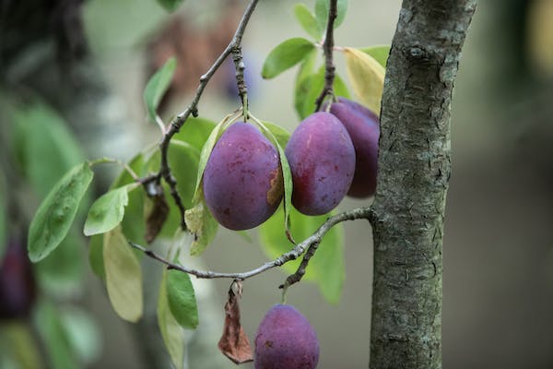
| the reddish purple fruit at [242, 178] grip opening (cm) | 3.7 |
| distance the reddish purple fruit at [242, 178] to the thin twig at [274, 263] (cm) | 4.3 |
